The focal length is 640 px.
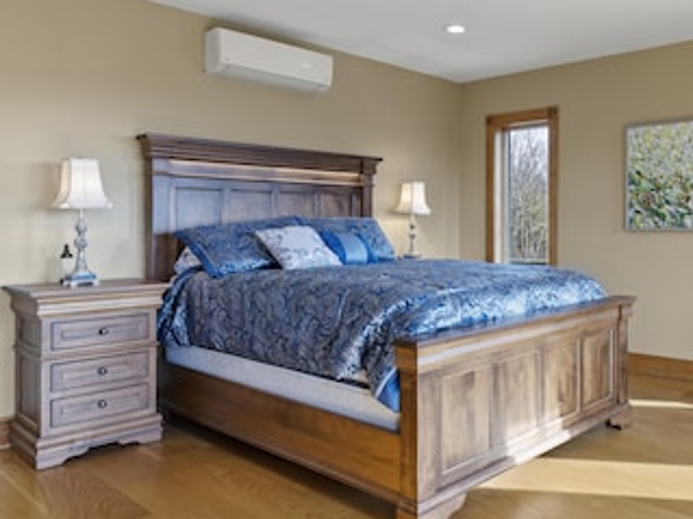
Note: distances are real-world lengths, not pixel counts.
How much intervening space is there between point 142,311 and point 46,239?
72 cm

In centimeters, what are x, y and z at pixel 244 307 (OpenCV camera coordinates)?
(-47, 23, 338)

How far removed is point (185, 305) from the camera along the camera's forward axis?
3.90 meters

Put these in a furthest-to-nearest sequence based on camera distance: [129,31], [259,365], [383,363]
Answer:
1. [129,31]
2. [259,365]
3. [383,363]

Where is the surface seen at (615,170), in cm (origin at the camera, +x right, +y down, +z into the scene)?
(213, -70, 473)

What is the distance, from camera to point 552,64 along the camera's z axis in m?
5.07

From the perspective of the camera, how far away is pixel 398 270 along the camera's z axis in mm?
3528

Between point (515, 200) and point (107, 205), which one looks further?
point (515, 200)

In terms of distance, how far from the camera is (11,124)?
12.4ft

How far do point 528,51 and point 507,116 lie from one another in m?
0.85

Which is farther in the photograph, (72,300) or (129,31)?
(129,31)

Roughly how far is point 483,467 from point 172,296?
6.91ft

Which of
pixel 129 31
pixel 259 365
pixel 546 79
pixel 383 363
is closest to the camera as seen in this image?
pixel 383 363

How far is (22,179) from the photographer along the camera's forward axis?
12.6 feet

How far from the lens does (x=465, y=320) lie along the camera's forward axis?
2672 mm

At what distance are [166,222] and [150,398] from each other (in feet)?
3.57

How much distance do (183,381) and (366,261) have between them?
129 cm

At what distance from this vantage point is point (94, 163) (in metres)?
3.74

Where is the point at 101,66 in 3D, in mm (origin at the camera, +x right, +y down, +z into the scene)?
(-1361, -1130, 4042)

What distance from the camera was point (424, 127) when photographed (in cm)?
567

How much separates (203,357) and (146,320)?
0.35 meters

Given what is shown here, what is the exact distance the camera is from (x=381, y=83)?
5.36 meters

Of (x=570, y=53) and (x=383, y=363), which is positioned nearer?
(x=383, y=363)
